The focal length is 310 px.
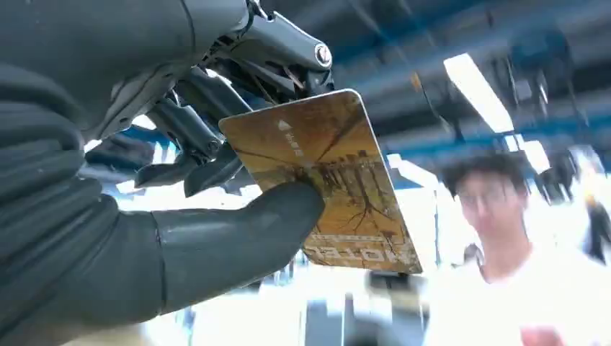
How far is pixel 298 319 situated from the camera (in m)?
0.61

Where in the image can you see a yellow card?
[324, 177]
